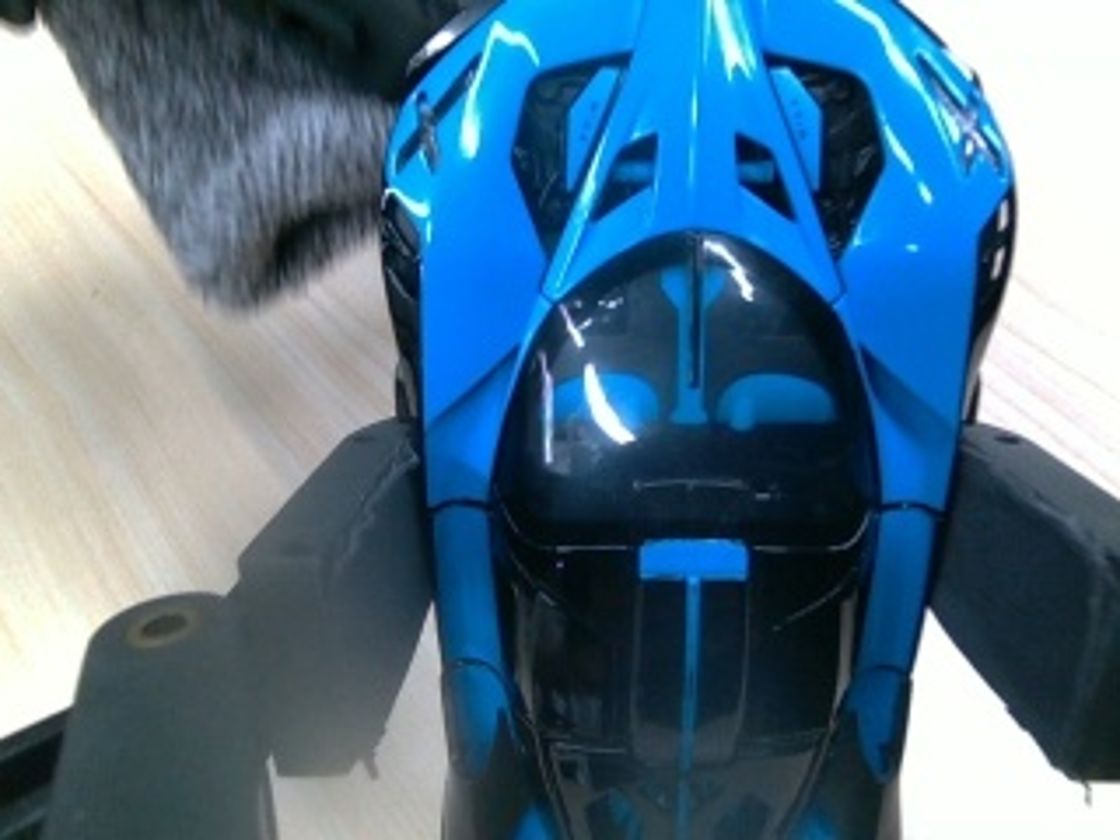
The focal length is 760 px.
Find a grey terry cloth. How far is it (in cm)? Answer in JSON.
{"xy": [246, 127], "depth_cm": 13.2}
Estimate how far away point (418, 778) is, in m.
0.172
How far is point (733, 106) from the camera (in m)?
0.067
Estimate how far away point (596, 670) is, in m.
0.078
